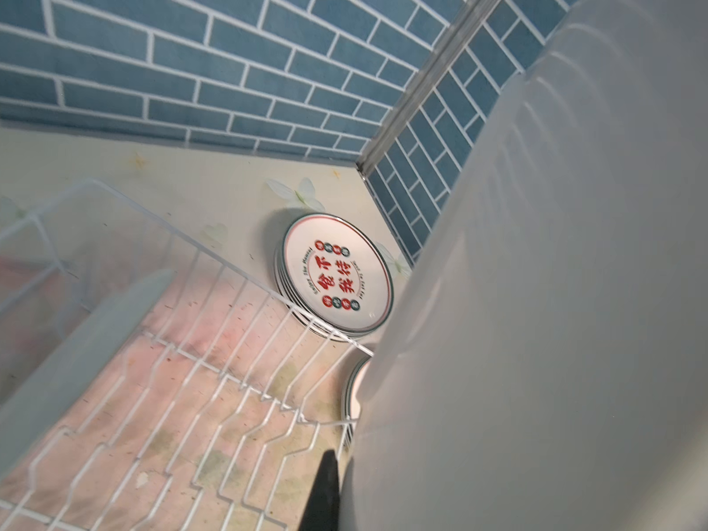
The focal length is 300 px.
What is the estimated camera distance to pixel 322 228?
496mm

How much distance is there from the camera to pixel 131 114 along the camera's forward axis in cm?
43.7

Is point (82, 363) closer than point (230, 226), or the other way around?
point (82, 363)

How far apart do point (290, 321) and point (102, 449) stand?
234 millimetres

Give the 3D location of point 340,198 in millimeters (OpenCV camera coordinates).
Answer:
(-33, -129, 648)

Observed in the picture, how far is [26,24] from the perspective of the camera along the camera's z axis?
12.50 inches

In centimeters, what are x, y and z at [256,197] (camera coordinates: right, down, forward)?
(-16.8, -10.6, 51.2)

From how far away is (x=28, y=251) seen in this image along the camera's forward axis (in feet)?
0.967

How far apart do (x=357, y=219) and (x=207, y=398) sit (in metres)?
0.433

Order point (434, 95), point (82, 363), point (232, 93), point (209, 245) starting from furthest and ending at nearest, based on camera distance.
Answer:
point (434, 95) → point (232, 93) → point (209, 245) → point (82, 363)

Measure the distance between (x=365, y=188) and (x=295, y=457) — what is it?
55.0 centimetres

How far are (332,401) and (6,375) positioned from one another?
32.6 cm

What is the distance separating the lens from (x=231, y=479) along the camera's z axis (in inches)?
11.38

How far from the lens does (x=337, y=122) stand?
25.85 inches

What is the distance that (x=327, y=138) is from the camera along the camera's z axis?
68.0cm

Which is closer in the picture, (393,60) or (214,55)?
(214,55)

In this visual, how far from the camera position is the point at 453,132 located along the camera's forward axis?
0.648 meters

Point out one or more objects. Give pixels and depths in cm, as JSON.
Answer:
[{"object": "dish rack", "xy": [225, 321], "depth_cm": 35.5}]
